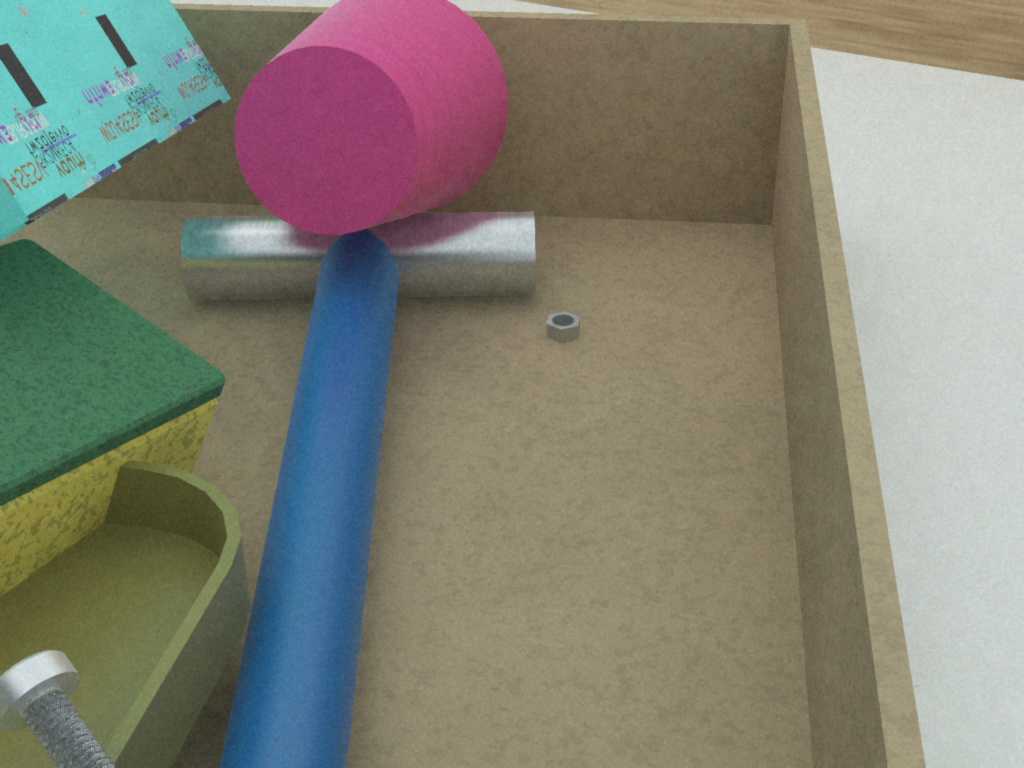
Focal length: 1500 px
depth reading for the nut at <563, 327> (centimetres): 46
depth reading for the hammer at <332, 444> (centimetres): 37
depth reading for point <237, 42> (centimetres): 51
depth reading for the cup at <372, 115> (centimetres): 41
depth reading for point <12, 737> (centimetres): 29
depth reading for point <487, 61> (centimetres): 48
